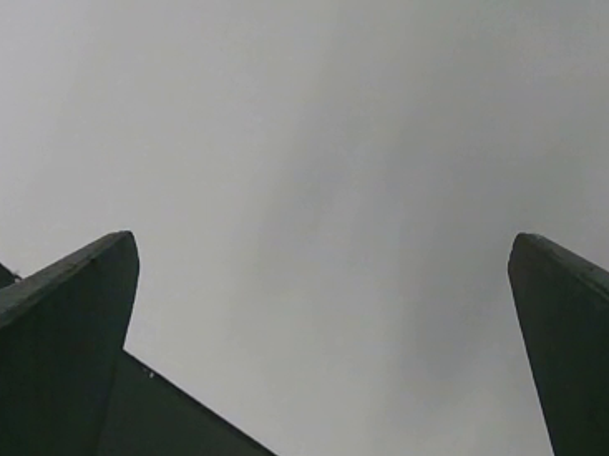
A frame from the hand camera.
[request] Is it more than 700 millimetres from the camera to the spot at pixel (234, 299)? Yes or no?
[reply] No.
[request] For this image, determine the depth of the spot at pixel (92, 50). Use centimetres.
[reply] 39.0 centimetres from the camera.
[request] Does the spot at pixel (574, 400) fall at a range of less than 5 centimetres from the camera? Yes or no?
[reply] No.
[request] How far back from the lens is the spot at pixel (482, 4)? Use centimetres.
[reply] That's 30.2 centimetres.
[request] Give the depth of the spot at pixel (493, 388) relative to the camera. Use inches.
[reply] Close to 11.2 inches.
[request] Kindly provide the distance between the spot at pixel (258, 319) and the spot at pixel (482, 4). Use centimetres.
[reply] Roughly 19.0 centimetres in a straight line.
